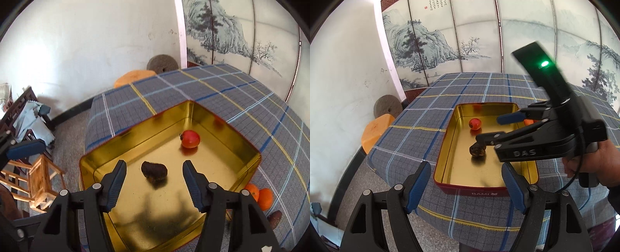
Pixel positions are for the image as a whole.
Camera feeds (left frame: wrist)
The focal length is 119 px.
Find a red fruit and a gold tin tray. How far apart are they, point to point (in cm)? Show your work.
Red fruit: pixel (190, 139), depth ≈ 19.0 cm
Gold tin tray: pixel (136, 131), depth ≈ 20.0 cm
Difference across the image ≈ 9.1 cm
Depth difference = 20.0 - 19.0 = 1.0 cm
Distance = √(difference across the image² + depth difference²) = √(9.1² + 1.0²) = 9.2 cm
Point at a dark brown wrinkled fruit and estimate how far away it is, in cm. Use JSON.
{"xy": [154, 172], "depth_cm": 15.4}
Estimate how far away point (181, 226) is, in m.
0.122
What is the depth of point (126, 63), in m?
1.328
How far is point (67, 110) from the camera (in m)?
1.380
